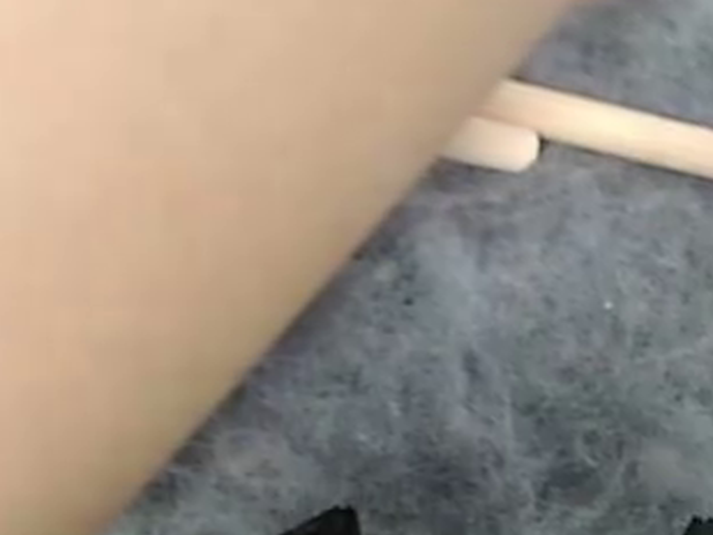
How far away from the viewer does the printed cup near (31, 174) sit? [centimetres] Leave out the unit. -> 6.9
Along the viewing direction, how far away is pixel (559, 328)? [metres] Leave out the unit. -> 0.133
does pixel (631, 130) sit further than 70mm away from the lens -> yep
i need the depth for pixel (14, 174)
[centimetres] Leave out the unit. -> 6.8
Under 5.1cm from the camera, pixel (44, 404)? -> nope
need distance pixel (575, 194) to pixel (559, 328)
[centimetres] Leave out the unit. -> 1.7
